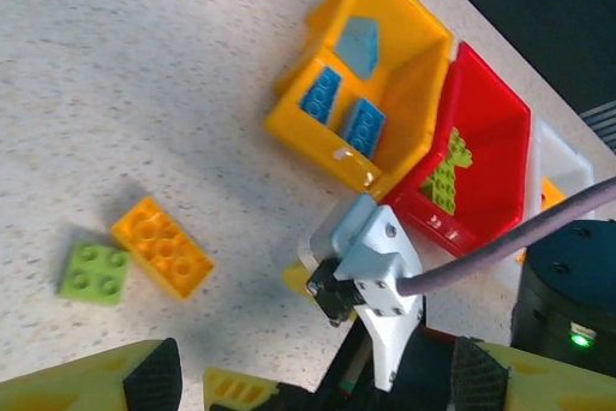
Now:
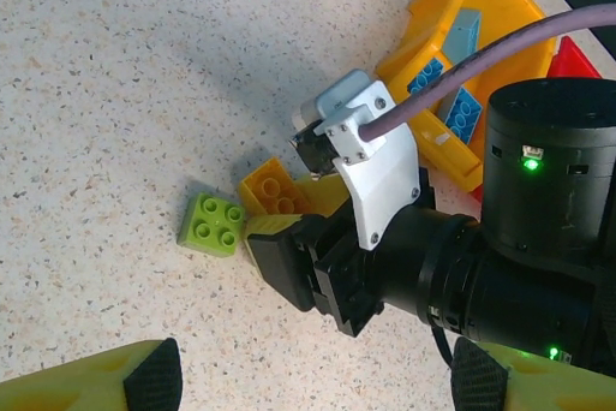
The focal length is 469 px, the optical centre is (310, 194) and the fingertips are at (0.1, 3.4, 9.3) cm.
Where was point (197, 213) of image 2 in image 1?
[74, 262]
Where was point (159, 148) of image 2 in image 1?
[27, 190]
